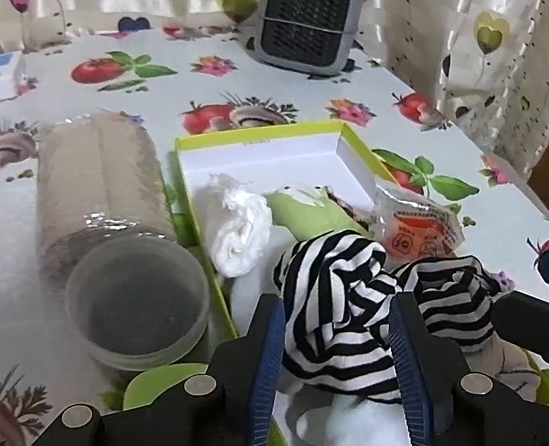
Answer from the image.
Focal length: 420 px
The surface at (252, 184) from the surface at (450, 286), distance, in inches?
It's about 7.2 inches.
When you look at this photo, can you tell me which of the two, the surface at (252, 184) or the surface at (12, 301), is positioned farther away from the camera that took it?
I'd go with the surface at (252, 184).
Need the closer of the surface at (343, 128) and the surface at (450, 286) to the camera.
the surface at (450, 286)
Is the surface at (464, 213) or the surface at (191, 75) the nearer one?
It's the surface at (464, 213).
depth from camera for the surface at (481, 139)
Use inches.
The surface at (481, 139) sits about 37.2 inches away.
